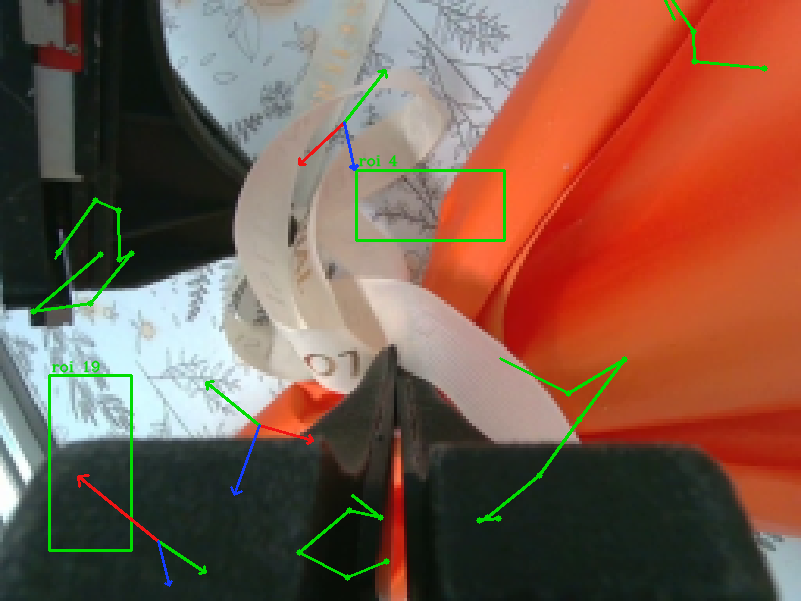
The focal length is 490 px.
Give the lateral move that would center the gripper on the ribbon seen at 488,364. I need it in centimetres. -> 2.4 centimeters to the right
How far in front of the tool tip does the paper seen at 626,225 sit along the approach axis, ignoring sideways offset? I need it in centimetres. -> 5.3 centimeters
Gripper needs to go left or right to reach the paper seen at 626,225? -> right
